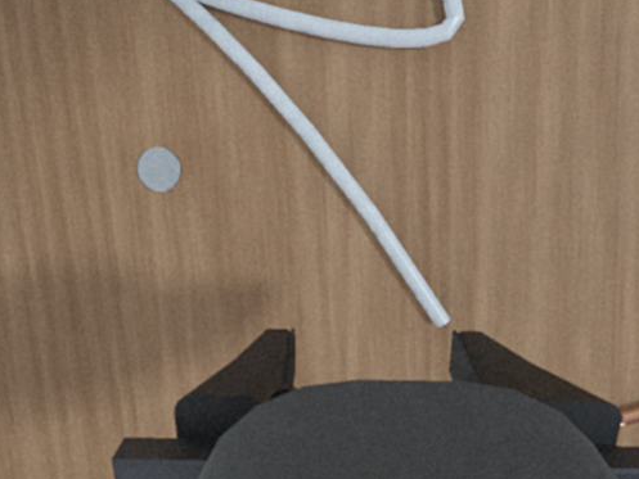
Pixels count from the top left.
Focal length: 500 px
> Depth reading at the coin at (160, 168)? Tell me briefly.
The coin at (160, 168) is at a depth of 20.8cm.
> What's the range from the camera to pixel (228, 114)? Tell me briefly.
Looking through the camera, pixel (228, 114) is about 20.4cm away.
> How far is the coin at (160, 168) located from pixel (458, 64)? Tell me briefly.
distance from the coin at (160, 168) to pixel (458, 64) is roughly 12.6cm
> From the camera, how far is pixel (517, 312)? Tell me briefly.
Along the camera's viewing axis, pixel (517, 312) is 20.5cm out.
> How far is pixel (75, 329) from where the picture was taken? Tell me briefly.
Relative to the camera, pixel (75, 329) sits at a depth of 22.6cm.
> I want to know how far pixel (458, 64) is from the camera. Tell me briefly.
From the viewpoint of this photo, pixel (458, 64) is 19.2cm away.
